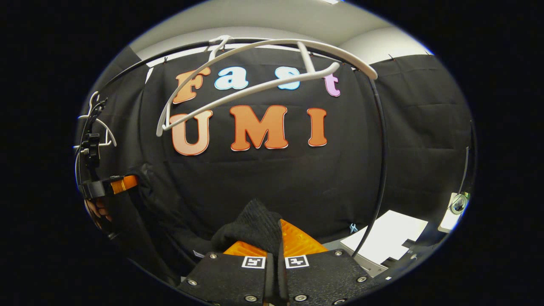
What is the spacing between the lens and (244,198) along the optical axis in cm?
90.1

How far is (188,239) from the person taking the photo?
755 millimetres

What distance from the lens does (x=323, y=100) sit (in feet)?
3.30

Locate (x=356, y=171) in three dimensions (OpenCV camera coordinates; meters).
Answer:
(0.826, 0.170, 1.146)

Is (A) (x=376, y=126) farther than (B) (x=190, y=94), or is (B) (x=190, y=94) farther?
(A) (x=376, y=126)

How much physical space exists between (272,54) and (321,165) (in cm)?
119.3

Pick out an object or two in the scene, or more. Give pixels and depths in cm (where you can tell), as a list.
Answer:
- white table (388, 240)
- garment (255, 228): 10.5 cm
- white hanger (259, 81)
- black rail (176, 49)

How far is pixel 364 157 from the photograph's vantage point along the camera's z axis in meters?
1.18

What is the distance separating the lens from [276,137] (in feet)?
3.01

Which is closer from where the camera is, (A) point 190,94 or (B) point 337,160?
(A) point 190,94

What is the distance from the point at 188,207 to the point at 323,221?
1195 mm

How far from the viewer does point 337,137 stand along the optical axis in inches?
41.55

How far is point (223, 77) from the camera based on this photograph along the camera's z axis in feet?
2.67

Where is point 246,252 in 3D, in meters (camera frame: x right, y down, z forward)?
(-0.020, 0.083, 0.078)

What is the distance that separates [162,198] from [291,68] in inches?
62.53

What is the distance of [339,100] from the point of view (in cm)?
105.8

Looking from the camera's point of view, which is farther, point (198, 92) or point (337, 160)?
point (337, 160)

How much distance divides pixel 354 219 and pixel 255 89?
1810 millimetres
